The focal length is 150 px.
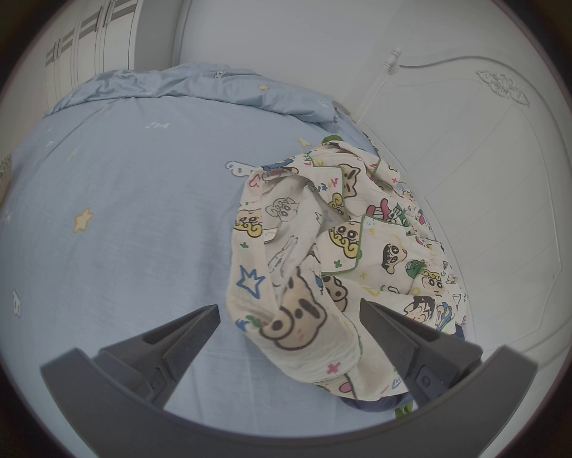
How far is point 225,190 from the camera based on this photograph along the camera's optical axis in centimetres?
19.7

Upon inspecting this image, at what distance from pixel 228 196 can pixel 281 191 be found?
7.0cm

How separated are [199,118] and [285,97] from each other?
29.7cm

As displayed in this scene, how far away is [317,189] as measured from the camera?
19.6 centimetres

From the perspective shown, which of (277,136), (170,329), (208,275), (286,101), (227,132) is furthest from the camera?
(286,101)

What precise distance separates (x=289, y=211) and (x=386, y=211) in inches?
4.90

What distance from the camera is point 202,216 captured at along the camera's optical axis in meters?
0.166

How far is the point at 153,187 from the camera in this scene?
0.527ft

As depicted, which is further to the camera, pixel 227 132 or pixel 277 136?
pixel 277 136

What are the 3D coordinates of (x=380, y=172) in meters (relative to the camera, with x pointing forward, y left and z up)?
(0.197, -0.138, 0.083)

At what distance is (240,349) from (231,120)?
16.63 inches

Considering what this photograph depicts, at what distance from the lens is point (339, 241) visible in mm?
162

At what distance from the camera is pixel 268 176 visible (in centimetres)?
20.8

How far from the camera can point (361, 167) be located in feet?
0.597

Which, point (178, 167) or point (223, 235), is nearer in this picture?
point (223, 235)

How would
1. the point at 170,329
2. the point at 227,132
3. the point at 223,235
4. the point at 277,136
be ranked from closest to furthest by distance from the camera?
the point at 170,329 < the point at 223,235 < the point at 227,132 < the point at 277,136

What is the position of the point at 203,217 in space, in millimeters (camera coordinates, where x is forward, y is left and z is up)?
(166, 94, 14)

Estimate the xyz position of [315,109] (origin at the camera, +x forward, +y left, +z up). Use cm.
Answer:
(43.6, -10.2, 40.2)

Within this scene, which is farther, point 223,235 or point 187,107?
point 187,107

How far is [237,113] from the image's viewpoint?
1.123 feet

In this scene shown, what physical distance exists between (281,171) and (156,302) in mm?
203

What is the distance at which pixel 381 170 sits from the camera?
0.197 m

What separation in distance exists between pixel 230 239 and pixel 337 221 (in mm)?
128
